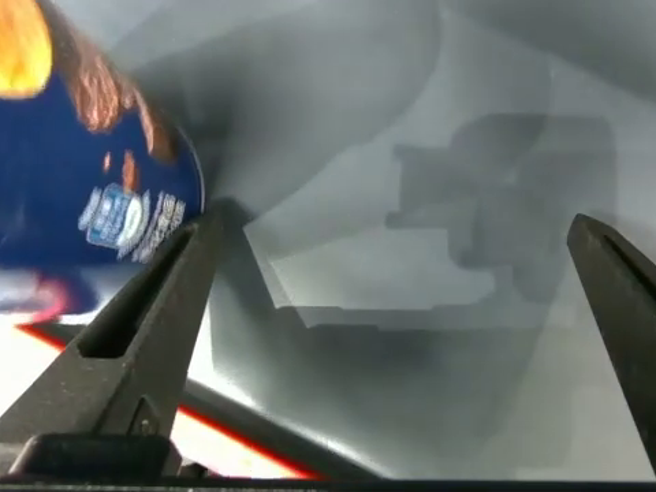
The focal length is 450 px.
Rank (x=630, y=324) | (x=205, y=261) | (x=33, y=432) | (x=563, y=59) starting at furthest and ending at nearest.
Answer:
(x=563, y=59), (x=205, y=261), (x=630, y=324), (x=33, y=432)

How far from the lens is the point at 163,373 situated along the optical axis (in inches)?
3.57

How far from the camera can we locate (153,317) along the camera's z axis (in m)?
0.088

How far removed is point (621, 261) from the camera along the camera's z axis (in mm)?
96

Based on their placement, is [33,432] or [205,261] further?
[205,261]

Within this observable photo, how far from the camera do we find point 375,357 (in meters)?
0.128

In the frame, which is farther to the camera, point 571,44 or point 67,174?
point 571,44

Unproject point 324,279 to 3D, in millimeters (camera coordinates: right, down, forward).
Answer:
(-1, 10, 131)

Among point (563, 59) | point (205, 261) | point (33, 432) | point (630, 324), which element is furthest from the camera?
point (563, 59)

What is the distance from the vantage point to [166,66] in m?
0.143

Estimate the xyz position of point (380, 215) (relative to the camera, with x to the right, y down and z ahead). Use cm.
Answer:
(1.6, -0.9, 13.3)

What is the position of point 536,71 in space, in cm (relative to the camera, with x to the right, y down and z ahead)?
(6.7, -5.6, 14.0)

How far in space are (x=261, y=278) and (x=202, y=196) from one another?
0.030 meters

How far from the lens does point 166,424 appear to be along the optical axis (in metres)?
0.091

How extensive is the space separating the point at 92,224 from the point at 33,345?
2.33 inches

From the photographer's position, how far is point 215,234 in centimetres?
12.7

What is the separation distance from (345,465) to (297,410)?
20 millimetres

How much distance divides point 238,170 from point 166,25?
0.054m

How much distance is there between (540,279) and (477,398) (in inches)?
1.56

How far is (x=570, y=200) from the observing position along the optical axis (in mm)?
133

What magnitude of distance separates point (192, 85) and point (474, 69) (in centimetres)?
8.9

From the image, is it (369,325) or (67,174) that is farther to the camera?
(369,325)

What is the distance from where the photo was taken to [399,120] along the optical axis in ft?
0.453
